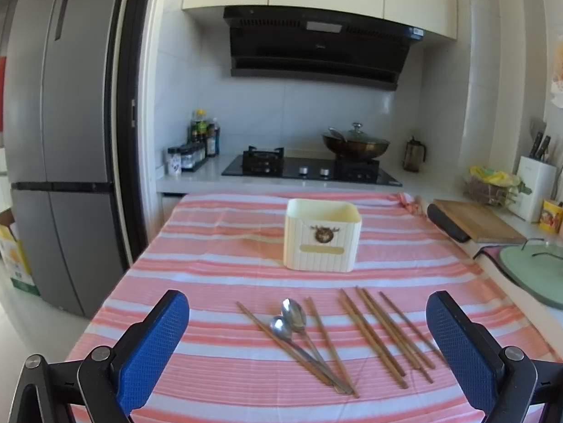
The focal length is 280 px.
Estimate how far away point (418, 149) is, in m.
1.423
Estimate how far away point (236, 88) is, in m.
1.391
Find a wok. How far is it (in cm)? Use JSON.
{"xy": [355, 145], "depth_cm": 115.0}
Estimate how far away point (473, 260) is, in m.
0.671
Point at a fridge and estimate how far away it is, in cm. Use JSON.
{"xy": [89, 236], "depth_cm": 96.3}
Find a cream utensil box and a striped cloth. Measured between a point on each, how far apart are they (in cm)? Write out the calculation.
Cream utensil box: pixel (320, 230), depth ~ 57.4 cm
Striped cloth: pixel (231, 416), depth ~ 27.3 cm
Gap across the image ~ 24.7 cm
Depth gap = 57.4 - 27.3 = 30.1 cm
Total distance = sqrt(gap across the image**2 + depth gap**2) = sqrt(24.7**2 + 30.1**2) = 38.9 cm
